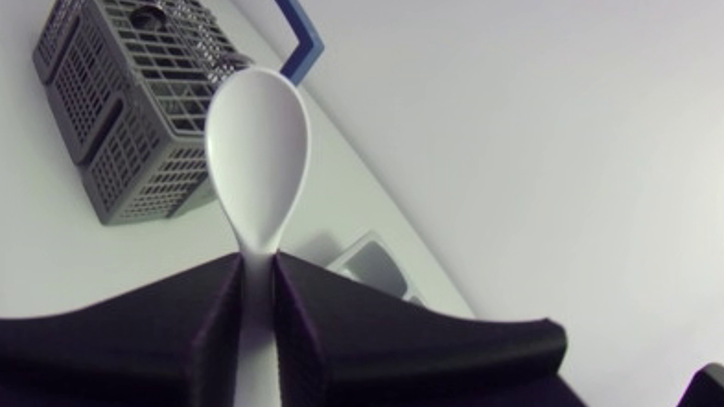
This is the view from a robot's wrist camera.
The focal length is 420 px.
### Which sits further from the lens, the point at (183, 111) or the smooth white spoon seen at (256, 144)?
The point at (183, 111)

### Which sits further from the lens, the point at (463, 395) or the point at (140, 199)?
The point at (140, 199)

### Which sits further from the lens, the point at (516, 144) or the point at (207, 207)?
The point at (516, 144)

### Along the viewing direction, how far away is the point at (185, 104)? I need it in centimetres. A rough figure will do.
26 centimeters

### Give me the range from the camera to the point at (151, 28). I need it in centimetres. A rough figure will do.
27 centimeters

